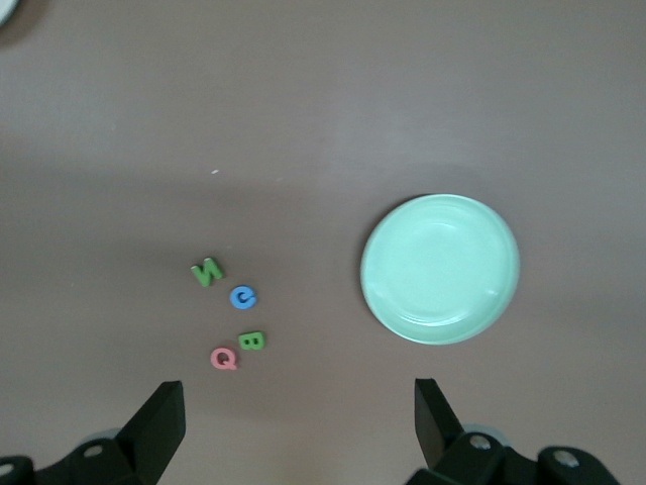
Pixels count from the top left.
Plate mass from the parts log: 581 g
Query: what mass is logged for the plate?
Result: 581 g
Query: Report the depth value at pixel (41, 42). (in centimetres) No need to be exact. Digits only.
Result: 46
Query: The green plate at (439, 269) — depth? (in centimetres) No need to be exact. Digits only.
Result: 52
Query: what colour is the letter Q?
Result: The letter Q is pink.
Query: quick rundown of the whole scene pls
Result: A round pale green plate sits on a plain grey surface, with four small coloured letters grouped to its left. Black gripper parts show along the bottom edge, and a bit of a pale rounded object is cut off at the top left corner.
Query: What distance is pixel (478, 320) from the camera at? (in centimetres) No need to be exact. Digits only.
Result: 52
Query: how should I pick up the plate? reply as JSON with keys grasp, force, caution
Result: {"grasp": "pinch the rim from one side", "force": "gentle but firm", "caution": "keep it level and don't knock the nearby letters"}
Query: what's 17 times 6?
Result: 102
